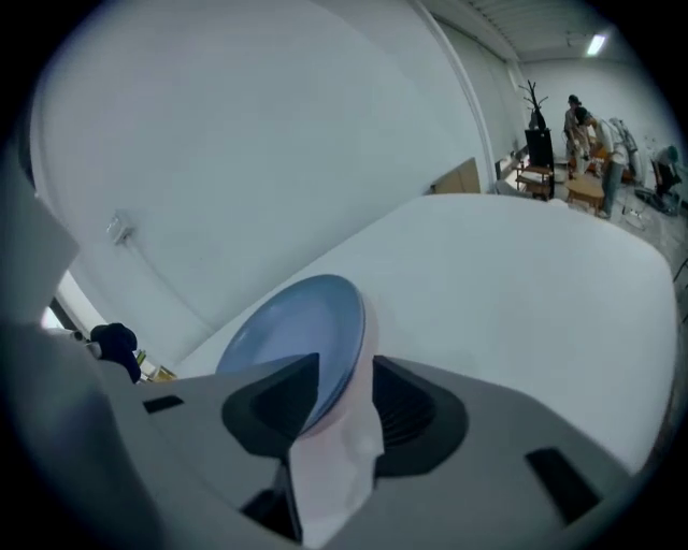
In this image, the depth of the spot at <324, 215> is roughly 528 millimetres.
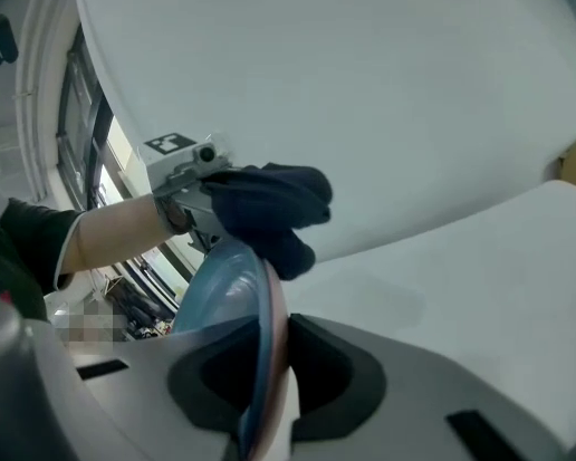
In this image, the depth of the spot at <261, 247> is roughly 125 millimetres.
